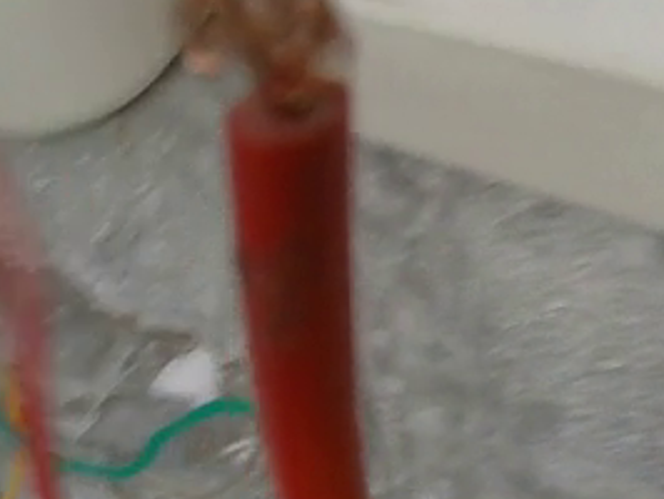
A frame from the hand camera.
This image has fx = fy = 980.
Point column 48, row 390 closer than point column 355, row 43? No.
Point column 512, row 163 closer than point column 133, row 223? Yes.
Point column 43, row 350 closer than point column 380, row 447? No.
